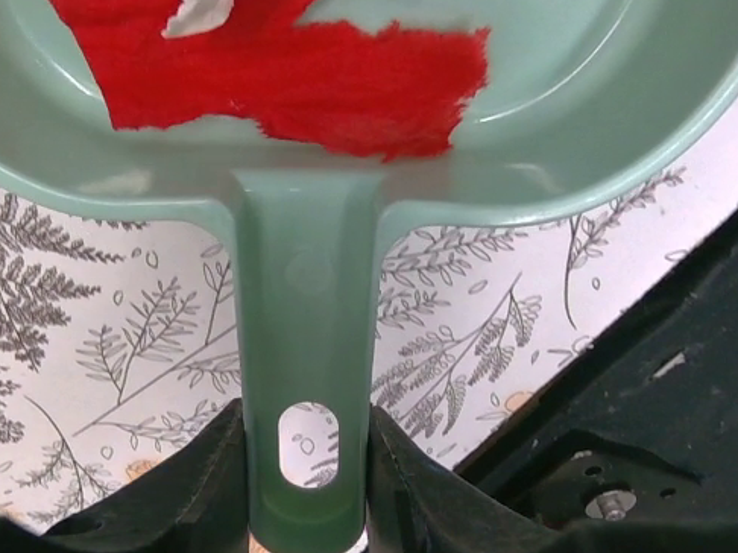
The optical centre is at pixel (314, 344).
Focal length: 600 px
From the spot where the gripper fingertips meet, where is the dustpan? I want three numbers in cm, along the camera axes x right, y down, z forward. (5.8, -7.0, -3.8)
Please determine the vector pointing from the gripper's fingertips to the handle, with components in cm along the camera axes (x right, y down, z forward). (0.0, -3.6, -4.1)
